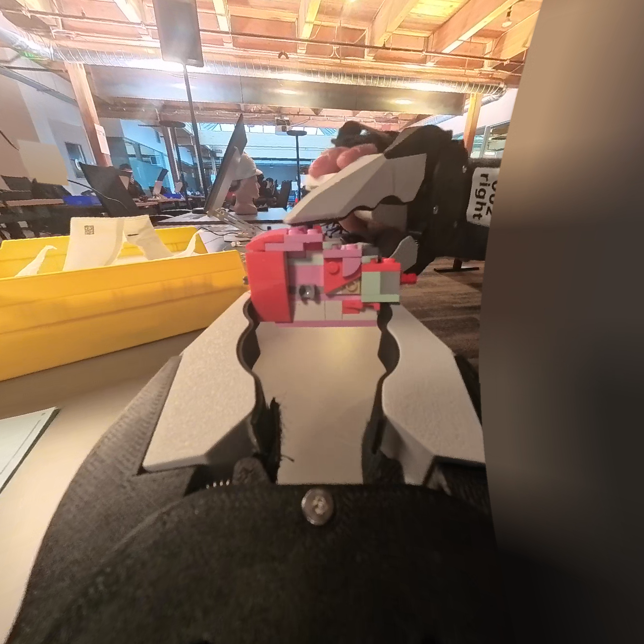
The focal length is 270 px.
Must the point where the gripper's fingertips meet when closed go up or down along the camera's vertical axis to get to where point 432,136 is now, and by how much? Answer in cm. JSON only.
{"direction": "up", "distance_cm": 9.6}

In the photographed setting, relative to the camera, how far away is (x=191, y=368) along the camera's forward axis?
0.09 m

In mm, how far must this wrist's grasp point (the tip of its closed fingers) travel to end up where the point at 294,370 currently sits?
153

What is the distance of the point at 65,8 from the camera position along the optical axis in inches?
157.27

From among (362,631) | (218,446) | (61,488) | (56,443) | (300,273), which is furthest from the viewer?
(56,443)

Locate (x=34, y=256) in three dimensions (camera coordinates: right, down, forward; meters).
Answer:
(-0.406, -0.092, 0.381)

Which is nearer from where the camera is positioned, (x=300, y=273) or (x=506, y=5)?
(x=300, y=273)

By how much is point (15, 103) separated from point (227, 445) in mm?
7378

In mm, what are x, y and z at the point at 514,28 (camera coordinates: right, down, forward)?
(3093, -4713, 4337)

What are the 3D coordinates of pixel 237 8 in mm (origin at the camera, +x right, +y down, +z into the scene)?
(-1291, -4817, 4152)

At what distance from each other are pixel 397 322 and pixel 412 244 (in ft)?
0.34

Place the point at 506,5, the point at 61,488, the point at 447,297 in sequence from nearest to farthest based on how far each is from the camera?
the point at 61,488 → the point at 447,297 → the point at 506,5

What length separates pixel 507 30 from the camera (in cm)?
443.4

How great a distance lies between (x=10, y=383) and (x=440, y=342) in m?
0.39

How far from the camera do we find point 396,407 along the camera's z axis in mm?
74

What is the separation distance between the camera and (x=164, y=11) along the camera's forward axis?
1.65 m

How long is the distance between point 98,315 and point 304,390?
236 mm

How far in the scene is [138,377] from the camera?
27.4 cm

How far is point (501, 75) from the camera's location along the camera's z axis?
194.08 inches

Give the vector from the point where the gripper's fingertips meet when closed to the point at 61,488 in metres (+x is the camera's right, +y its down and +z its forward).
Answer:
(-0.164, 0.120, 0.018)

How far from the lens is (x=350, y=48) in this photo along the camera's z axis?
4.75m

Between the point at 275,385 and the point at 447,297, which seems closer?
the point at 275,385

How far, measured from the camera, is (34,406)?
9.31 inches

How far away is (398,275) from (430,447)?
0.221 ft

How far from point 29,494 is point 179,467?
7.76 inches

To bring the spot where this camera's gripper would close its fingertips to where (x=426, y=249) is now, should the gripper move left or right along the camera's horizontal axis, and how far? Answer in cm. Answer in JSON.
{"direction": "right", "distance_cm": 7.8}
